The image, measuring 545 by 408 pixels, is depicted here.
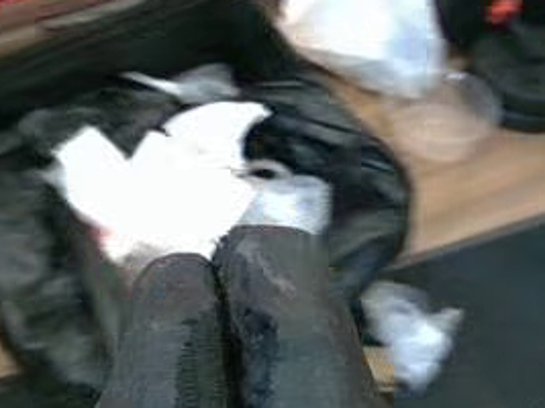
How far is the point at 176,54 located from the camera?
1045mm

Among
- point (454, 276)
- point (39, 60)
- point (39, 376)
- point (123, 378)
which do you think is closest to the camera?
point (123, 378)

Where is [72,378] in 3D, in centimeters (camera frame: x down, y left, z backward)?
(16.4, 18.9, -78.0)

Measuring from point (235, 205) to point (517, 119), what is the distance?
1.784 ft

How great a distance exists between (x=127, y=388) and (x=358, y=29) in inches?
49.10

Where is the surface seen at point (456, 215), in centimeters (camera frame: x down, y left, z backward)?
(1.3, -24.8, -117.4)

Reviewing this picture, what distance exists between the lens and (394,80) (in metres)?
1.286

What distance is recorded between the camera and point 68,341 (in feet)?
2.589

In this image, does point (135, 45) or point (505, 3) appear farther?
point (505, 3)

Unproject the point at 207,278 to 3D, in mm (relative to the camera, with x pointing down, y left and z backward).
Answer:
(8, 7, -95)

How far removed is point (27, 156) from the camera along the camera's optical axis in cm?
95.6

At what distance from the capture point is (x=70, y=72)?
975 mm

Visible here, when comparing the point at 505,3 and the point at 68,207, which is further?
the point at 505,3

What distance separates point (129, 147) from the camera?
0.983 meters

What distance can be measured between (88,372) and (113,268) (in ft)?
0.484

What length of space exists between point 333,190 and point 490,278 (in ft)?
0.887

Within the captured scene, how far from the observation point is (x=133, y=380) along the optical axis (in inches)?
3.06

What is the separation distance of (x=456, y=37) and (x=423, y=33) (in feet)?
0.316

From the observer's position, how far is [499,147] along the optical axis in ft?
4.122

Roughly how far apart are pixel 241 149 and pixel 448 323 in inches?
12.07

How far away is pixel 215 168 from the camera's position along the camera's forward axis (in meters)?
0.935

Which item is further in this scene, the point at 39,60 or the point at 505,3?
the point at 505,3

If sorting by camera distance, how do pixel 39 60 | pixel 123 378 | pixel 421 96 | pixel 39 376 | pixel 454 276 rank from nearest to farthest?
pixel 123 378 < pixel 39 376 < pixel 39 60 < pixel 454 276 < pixel 421 96
